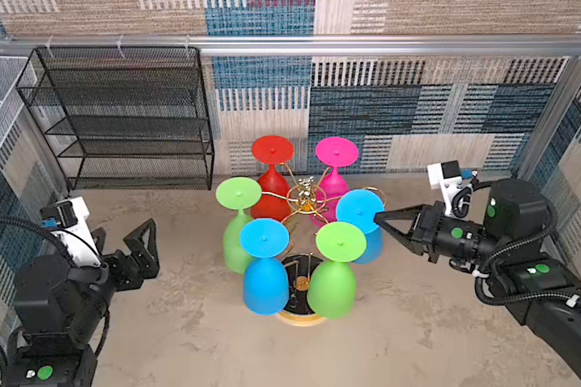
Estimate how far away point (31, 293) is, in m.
0.49
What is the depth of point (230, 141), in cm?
117.8
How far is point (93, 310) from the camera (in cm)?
58.4
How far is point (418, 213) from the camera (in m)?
0.70
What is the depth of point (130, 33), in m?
0.96
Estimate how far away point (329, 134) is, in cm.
117.9
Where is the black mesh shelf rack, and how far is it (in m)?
(127, 118), 1.124 m
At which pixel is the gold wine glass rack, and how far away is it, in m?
(299, 268), 0.943 m
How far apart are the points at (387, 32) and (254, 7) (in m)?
0.27
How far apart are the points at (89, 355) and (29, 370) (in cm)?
6.1
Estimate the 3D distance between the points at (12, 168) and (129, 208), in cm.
26.7
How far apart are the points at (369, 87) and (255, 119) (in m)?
0.27
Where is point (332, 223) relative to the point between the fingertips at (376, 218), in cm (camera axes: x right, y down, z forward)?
-6.8, 0.8, -0.1
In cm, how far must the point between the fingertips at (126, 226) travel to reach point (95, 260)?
10.2
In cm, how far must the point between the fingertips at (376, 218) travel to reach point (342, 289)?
12.7
